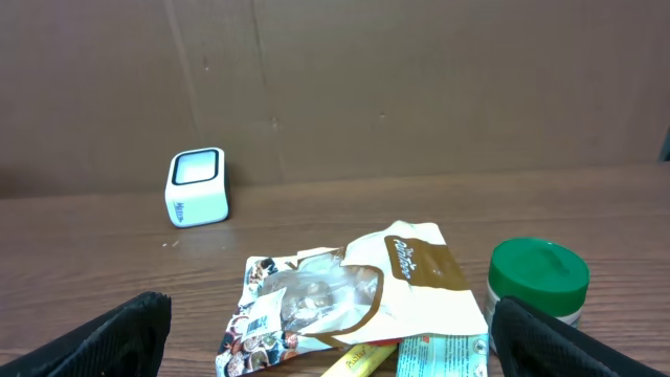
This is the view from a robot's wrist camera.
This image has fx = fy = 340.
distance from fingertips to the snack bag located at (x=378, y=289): 7.4 inches.
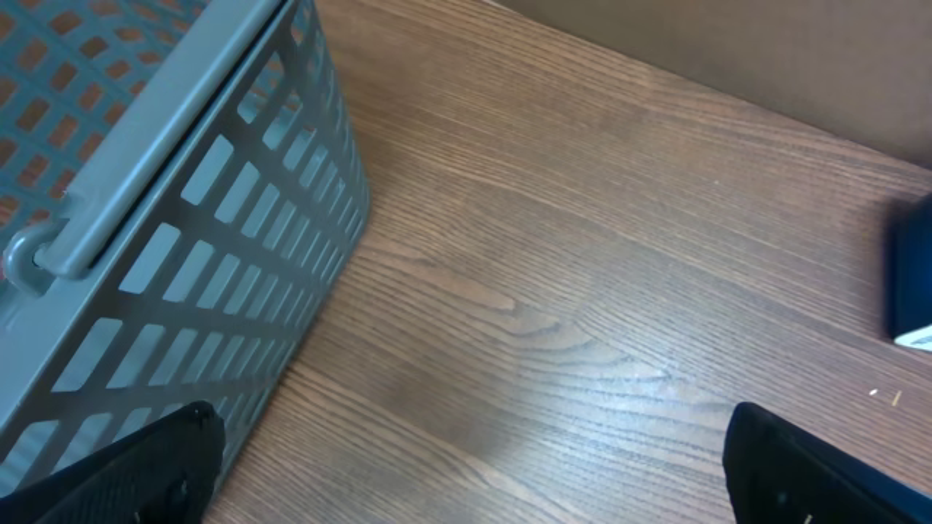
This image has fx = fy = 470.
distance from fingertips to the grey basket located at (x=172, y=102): 4.6 inches.
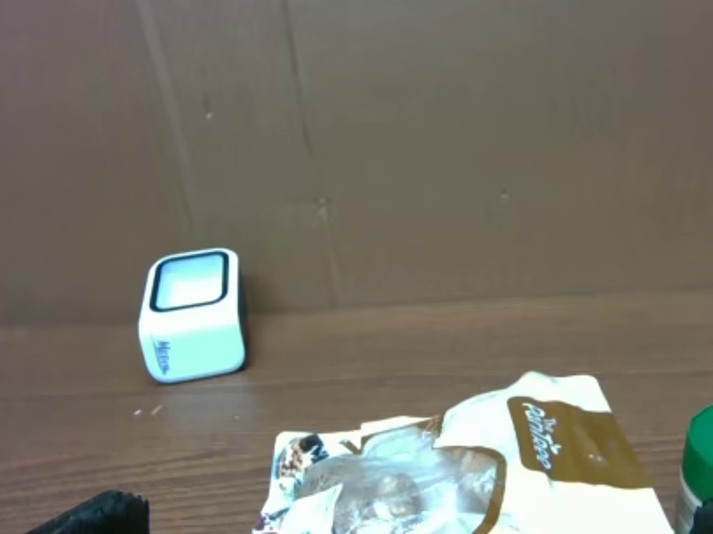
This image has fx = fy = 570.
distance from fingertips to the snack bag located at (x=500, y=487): 7.4 inches.
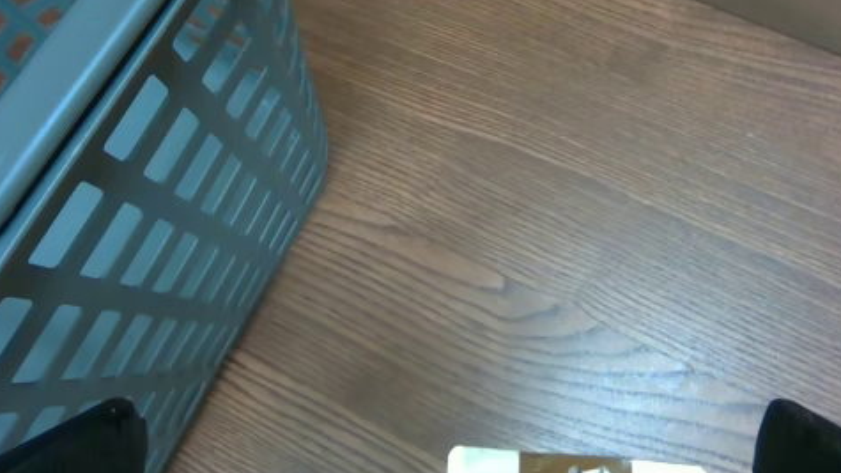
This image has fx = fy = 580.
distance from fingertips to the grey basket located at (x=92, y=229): 4.9 inches.
